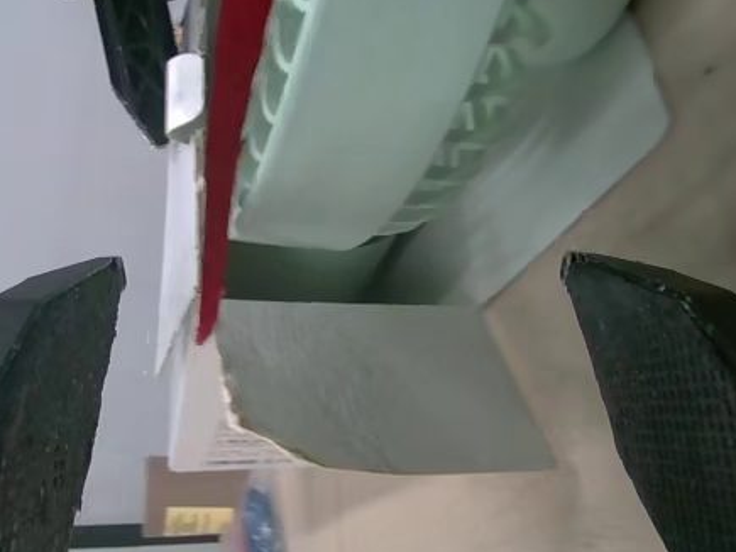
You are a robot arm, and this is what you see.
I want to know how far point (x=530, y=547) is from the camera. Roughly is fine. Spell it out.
seventeen centimetres
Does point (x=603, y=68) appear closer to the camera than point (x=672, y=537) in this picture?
no
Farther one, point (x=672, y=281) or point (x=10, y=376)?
point (x=672, y=281)
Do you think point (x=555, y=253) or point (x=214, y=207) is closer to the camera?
point (x=214, y=207)
